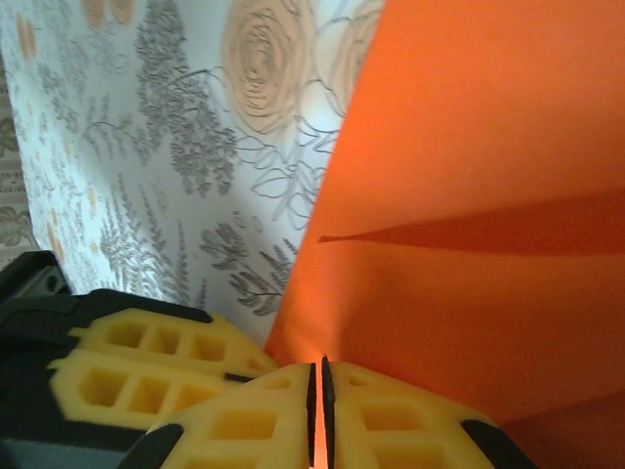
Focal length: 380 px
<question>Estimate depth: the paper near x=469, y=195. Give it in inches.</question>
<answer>about 2.6 in</answer>
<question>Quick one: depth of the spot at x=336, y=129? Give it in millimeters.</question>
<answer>about 87 mm</answer>
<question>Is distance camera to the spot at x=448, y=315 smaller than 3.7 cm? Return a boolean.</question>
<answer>false</answer>
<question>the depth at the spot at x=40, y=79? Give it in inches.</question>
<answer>about 12.2 in</answer>
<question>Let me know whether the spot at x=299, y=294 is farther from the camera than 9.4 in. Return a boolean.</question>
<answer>false</answer>
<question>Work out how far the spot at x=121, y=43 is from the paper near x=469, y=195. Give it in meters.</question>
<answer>about 0.174 m</answer>
